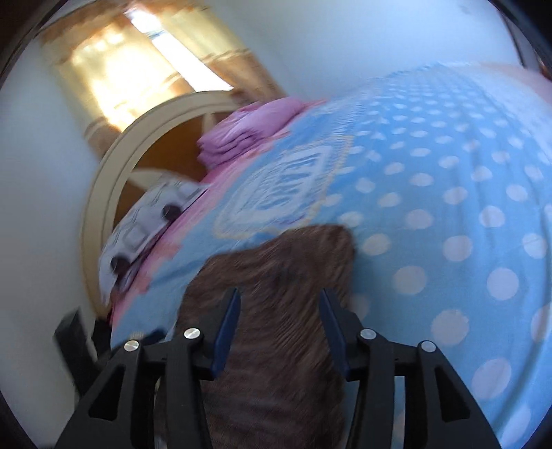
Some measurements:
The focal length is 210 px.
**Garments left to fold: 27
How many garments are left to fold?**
There are 27 garments left to fold.

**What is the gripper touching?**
It seems to be at the dark brown fabric, though a firm grip isn't clear from this view.

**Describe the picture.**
A tilted view of a bed with a blue, white-dotted cover, a curved headboard and pillows, with a dark brown cloth in front near two black gripper fingers.

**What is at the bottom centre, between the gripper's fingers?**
It is a piece of dark brown fabric, which looks like a garment.

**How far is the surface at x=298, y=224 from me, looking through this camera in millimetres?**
~283 mm

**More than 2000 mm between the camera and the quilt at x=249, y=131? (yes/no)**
no

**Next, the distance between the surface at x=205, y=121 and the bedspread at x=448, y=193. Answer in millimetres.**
~1323 mm

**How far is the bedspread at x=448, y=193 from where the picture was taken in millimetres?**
~174 mm

